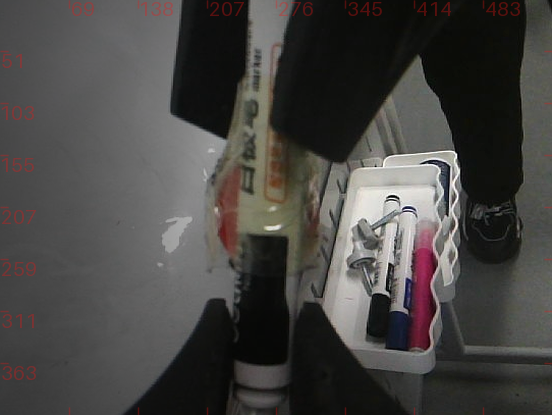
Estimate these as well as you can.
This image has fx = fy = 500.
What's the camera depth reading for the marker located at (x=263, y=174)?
4.3 in
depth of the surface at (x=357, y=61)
3.7 in
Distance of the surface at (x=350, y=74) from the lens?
3.7 in
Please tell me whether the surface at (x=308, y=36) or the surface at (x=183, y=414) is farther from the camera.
the surface at (x=308, y=36)
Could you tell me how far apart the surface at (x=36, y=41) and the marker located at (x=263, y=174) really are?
8.0 in
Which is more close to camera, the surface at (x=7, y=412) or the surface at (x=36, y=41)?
the surface at (x=7, y=412)
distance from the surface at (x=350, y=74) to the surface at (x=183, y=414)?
2.5 in
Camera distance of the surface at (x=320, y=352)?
3.6 in
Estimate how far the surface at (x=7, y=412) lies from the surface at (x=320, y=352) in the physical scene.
5.2 in
